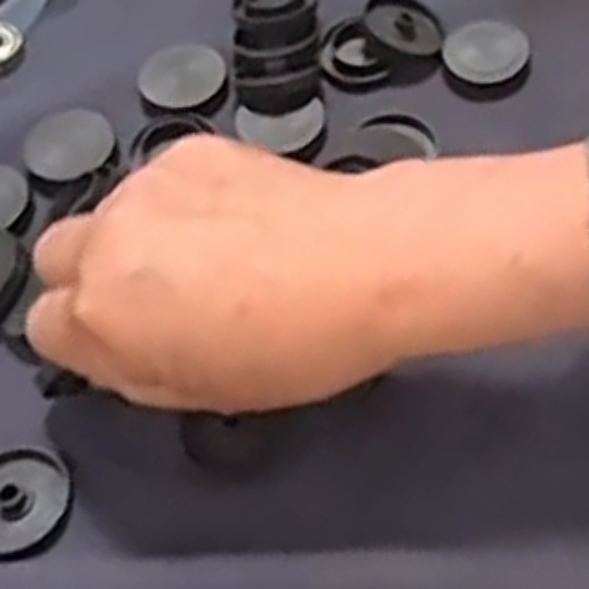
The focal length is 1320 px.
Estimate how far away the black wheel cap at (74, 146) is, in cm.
47.5
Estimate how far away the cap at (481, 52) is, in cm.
50.0
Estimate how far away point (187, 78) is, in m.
0.490
